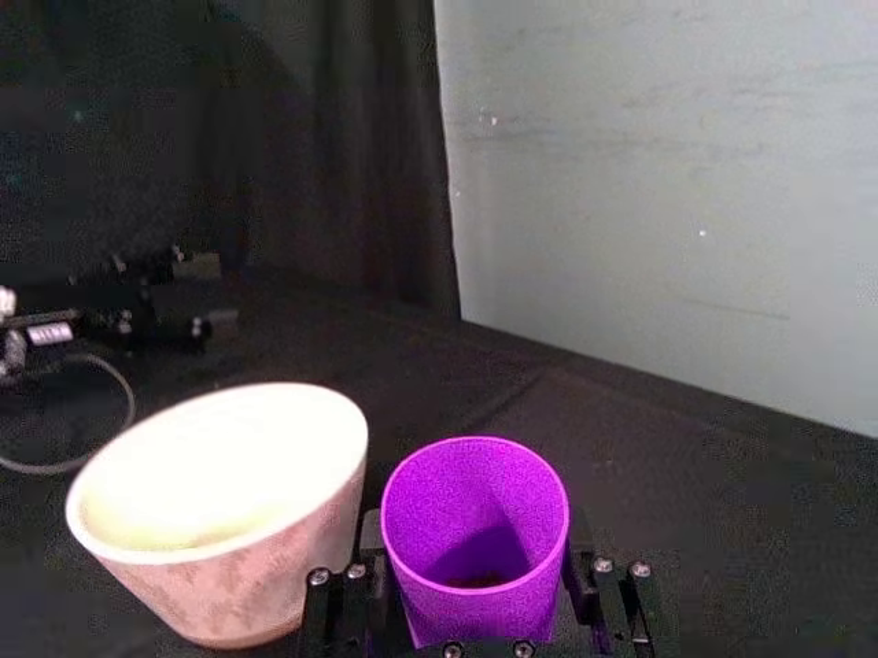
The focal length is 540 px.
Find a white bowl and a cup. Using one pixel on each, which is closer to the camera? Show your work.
White bowl: pixel (220, 583), depth ~ 20.4 cm
Cup: pixel (473, 528), depth ~ 17.3 cm
Comparison: 17.3 < 20.4
Answer: cup
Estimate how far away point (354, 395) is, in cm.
44.8
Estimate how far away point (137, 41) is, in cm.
66.0
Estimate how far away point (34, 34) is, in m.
0.604
